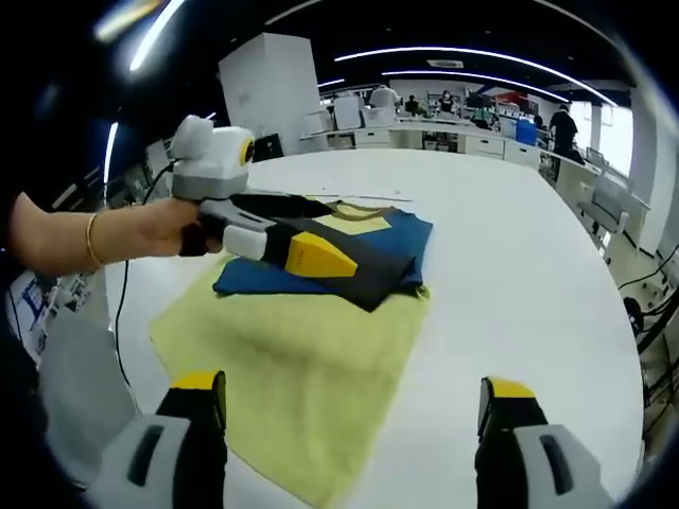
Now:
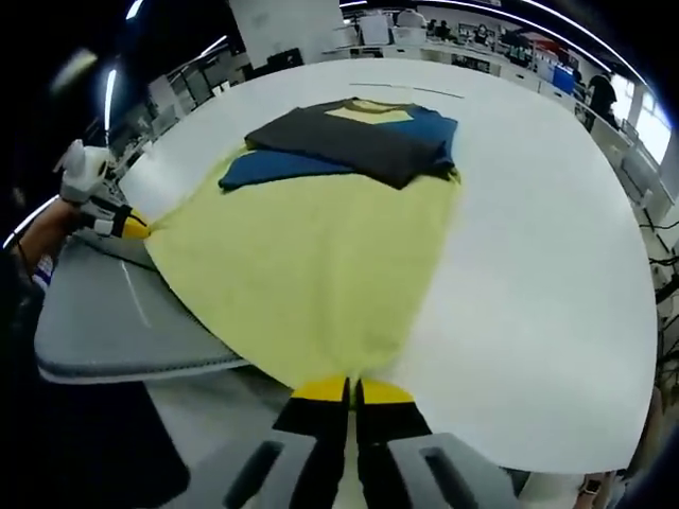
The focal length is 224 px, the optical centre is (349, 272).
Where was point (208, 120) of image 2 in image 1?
hidden
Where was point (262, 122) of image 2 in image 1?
hidden
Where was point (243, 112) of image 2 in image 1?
hidden
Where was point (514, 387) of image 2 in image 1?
out of view
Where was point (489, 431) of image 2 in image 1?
out of view
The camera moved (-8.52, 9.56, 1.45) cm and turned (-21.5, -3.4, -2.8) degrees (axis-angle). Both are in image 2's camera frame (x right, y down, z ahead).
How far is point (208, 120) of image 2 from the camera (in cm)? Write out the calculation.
Same point in image 1: hidden, so can't triangulate
Depth ≈ 58.3 cm
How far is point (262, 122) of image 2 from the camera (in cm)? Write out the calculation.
Same point in image 1: hidden, so can't triangulate
Depth ≈ 38.0 cm
